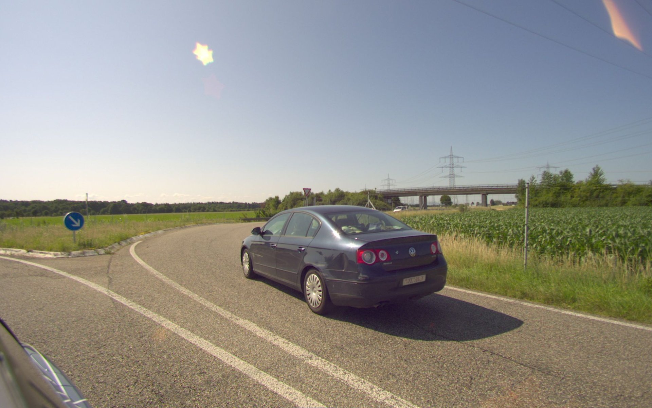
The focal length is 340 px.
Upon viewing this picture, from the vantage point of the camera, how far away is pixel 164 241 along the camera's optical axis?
14.6m

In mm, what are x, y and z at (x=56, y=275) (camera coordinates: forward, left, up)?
(7361, 5755, -1525)

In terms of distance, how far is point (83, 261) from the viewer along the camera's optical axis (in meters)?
9.15

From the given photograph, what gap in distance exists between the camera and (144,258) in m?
9.74

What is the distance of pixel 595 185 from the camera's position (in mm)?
79402

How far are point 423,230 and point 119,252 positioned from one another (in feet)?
35.4

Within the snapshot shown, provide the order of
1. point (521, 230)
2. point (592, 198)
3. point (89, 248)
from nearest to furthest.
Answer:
point (89, 248), point (521, 230), point (592, 198)

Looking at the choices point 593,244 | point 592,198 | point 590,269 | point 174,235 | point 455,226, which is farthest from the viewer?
point 592,198

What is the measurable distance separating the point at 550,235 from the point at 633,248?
270cm

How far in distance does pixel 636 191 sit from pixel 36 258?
101 metres

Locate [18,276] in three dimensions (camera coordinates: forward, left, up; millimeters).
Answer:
(7227, 6445, -1527)

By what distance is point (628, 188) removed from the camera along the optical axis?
74680 mm

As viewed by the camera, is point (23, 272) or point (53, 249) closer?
point (23, 272)

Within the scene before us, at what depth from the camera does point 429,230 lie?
4034 millimetres

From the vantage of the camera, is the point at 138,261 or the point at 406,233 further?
the point at 138,261

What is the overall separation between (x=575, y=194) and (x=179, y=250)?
9333 centimetres

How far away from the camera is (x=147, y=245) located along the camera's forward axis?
13.3m

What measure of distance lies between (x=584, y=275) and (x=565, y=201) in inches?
3476

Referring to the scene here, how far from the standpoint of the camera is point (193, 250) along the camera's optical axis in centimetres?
1159

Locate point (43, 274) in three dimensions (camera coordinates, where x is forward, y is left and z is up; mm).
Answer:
(7464, 6111, -1532)

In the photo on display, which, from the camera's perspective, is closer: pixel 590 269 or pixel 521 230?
pixel 590 269

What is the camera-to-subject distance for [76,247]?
34.8ft

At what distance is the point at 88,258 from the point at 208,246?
3.85 meters
